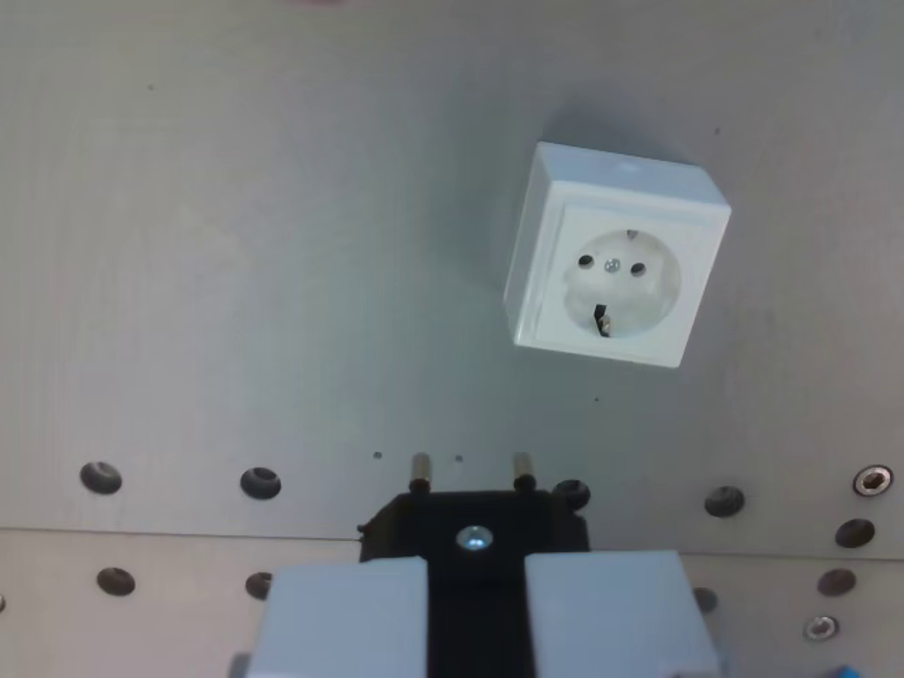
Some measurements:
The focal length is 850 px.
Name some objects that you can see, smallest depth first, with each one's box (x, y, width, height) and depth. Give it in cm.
1. white power socket: [504, 143, 226, 224]; 30.2 cm
2. metal screw: [853, 465, 40, 32]; 39.2 cm
3. metal screw: [804, 616, 35, 25]; 43.5 cm

